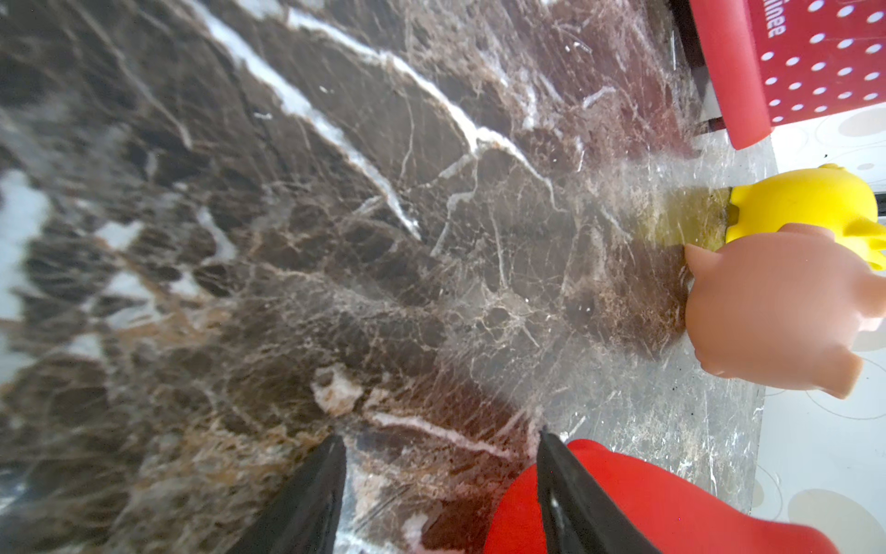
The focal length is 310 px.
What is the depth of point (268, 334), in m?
0.09
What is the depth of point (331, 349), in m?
0.10
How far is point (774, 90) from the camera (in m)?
0.25
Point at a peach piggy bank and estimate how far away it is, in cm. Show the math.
Pixel: (786, 295)
Edges: (767, 385), (795, 223)
Apparent size = √((795 - 767)² + (385 - 223)²) = 164 px
True size ≈ 11.8 cm
Distance from the camera = focal length × true size / apparent size = 310 × 11.8 / 164 = 22.3 cm
